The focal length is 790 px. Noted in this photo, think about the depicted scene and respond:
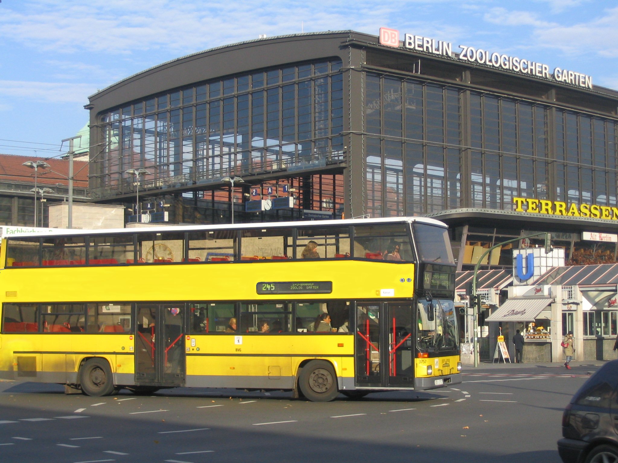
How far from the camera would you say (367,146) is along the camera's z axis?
52156 mm

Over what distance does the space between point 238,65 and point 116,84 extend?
14836 mm

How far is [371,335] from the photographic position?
17906mm

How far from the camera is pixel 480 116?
5828 cm

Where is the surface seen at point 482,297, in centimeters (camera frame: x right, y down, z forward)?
(997, 378, 4547)

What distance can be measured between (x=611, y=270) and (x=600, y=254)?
23654 mm

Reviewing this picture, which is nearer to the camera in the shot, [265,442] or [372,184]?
[265,442]

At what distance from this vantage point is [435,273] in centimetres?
1828

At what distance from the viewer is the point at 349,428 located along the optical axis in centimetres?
1386

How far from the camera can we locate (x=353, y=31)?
51844 millimetres

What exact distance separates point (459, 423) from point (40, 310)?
1166 centimetres

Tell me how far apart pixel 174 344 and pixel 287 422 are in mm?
5559

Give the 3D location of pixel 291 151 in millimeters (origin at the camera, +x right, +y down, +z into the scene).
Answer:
(-1176, -5525, 54688)

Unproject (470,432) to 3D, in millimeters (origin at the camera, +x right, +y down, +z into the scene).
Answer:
(2663, 3321, 13094)

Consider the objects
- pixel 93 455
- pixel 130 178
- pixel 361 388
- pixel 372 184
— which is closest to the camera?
pixel 93 455

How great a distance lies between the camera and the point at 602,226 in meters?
62.6

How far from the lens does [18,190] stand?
71.8 m

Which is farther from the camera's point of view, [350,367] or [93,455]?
[350,367]

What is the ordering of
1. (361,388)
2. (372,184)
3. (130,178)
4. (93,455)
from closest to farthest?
(93,455), (361,388), (372,184), (130,178)

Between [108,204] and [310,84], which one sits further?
[108,204]

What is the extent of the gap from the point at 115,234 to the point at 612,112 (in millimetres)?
57851

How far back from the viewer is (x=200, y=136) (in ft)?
201

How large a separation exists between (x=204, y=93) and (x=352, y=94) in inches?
587
